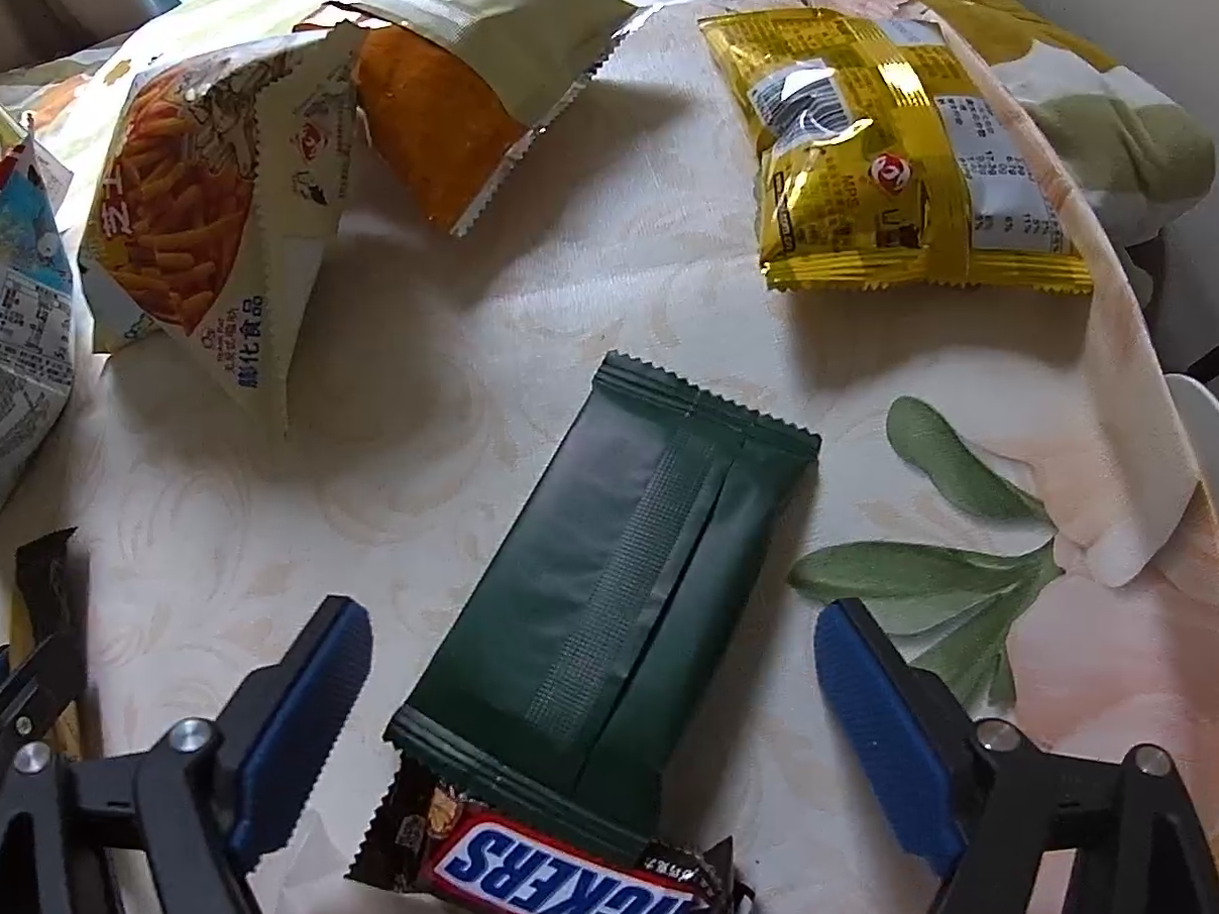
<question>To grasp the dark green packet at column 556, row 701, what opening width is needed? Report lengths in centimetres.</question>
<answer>Something like 4.3 centimetres.</answer>
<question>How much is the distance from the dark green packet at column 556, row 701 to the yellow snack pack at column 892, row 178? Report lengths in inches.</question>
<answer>It's about 4.9 inches.</answer>
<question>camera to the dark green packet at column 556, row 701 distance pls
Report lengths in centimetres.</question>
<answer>It's 9.7 centimetres away.</answer>
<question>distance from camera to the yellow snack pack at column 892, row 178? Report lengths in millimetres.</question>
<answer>Somewhere near 115 millimetres.</answer>
